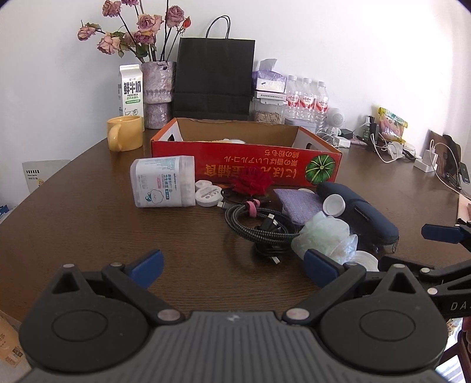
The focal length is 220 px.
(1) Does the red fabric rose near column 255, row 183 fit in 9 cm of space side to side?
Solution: Yes.
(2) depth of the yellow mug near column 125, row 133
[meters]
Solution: 0.465
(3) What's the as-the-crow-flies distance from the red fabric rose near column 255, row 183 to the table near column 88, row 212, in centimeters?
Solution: 24.4
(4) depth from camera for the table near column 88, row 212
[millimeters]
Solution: 263
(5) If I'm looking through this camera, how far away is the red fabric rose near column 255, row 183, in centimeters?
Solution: 31.0
